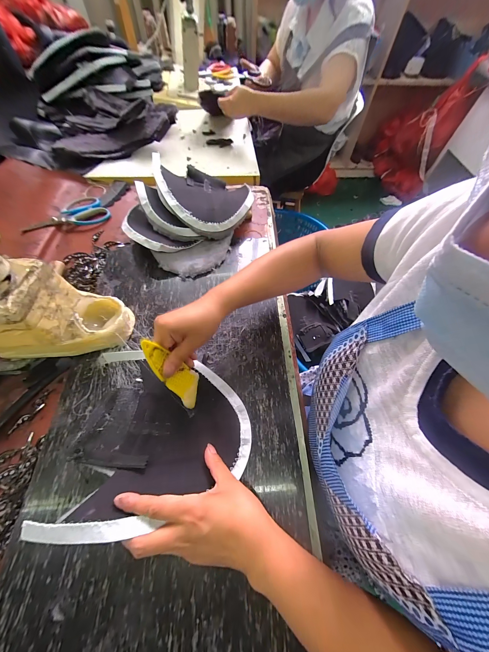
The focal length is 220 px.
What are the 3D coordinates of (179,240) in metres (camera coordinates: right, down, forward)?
(-0.140, -0.184, 0.482)

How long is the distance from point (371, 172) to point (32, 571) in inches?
107.92

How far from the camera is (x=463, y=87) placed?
1.422m

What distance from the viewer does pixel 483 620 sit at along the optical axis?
0.128 meters

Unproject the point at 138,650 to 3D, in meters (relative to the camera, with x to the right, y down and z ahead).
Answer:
(-0.108, 0.329, 0.228)

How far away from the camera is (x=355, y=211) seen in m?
1.846

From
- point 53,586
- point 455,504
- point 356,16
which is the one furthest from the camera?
point 356,16

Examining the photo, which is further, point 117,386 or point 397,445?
point 117,386

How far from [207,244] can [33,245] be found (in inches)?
14.93

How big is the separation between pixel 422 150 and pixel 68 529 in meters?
2.464

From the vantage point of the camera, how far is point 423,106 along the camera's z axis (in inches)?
67.07

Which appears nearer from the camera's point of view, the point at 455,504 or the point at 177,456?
the point at 455,504

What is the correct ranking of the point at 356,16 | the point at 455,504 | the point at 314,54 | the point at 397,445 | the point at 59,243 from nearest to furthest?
the point at 455,504, the point at 397,445, the point at 59,243, the point at 356,16, the point at 314,54

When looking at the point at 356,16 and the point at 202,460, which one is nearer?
the point at 202,460

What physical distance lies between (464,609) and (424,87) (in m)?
2.690

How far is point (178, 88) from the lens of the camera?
2.940 ft

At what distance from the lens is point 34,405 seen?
35.3cm

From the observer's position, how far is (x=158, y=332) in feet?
0.886

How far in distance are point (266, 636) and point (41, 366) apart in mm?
472

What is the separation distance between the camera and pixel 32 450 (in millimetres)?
325

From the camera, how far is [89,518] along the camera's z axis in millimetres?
216

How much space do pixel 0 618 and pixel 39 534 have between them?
146 millimetres

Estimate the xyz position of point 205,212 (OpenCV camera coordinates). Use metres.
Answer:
(-0.082, -0.239, 0.474)
